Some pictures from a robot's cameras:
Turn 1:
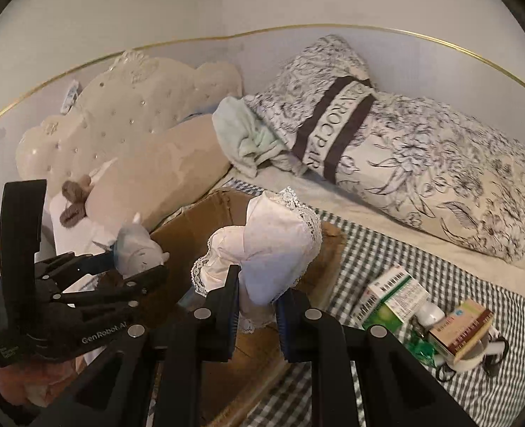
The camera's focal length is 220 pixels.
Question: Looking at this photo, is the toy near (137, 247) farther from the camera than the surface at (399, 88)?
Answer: No

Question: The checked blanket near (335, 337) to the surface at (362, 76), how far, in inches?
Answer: 32.3 inches

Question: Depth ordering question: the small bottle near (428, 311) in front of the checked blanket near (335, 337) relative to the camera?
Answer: No

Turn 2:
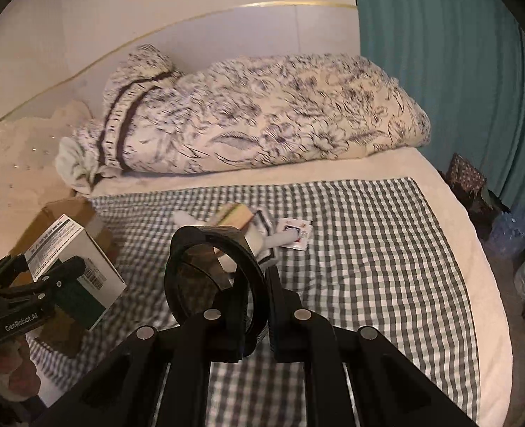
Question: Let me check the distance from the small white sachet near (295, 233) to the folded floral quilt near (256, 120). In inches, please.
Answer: 13.7 inches

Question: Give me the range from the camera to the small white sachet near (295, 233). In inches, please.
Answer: 12.1 inches

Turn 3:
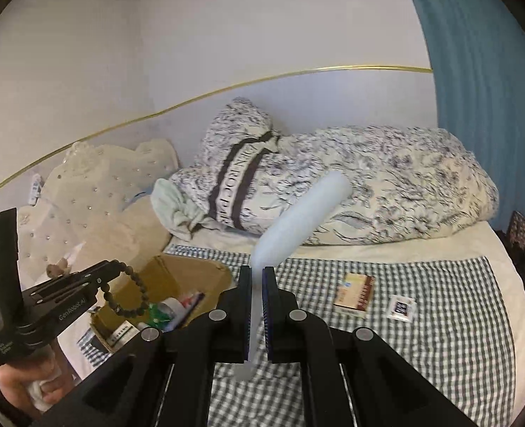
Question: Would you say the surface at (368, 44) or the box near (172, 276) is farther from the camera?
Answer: The surface at (368, 44)

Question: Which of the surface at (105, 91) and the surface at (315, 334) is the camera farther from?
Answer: The surface at (105, 91)

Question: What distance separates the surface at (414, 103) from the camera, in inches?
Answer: 34.7 inches

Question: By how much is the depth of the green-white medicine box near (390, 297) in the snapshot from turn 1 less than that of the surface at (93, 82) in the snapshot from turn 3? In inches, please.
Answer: 31.8 inches

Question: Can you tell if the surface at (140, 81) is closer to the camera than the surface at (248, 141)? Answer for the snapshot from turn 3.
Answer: No

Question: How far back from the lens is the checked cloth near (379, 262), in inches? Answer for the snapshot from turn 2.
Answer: 12.4 inches

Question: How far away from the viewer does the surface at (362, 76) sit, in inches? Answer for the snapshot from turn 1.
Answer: 23.6 inches

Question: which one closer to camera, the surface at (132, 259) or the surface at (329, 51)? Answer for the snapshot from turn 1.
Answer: The surface at (132, 259)

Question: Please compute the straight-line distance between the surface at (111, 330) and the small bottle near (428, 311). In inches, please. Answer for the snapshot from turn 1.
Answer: 16.1 inches

